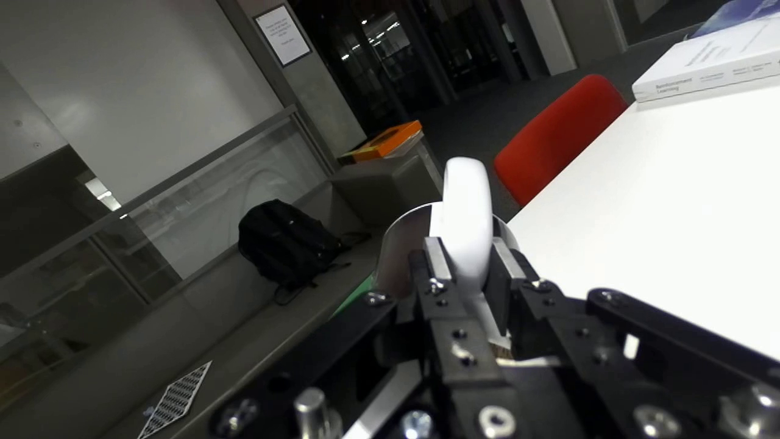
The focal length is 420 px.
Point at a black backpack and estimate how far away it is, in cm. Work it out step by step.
Location: (290, 247)
Opposite edges: (260, 273), (309, 216)
Span in pixels = √((309 − 260)² + (273 − 216)²) = 75 px
Physical span ≈ 34.6 cm
Distance = focal length × physical span / span in pixels = 420 × 34.6 / 75 = 193.8 cm
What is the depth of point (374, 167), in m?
1.902
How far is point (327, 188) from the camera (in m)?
2.145
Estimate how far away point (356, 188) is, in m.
1.975
